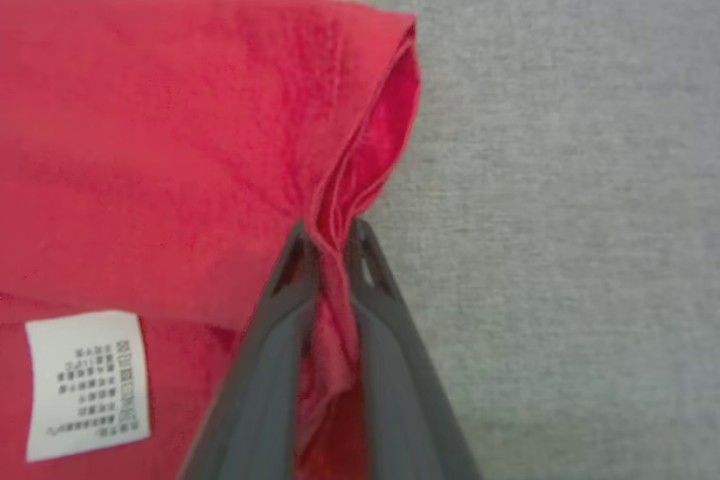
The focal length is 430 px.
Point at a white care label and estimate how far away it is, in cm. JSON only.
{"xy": [86, 384], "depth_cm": 10.2}
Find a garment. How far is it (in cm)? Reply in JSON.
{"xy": [42, 160], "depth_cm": 11.0}
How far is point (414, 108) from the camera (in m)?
0.11
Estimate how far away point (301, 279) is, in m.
0.08
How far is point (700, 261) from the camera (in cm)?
11.2
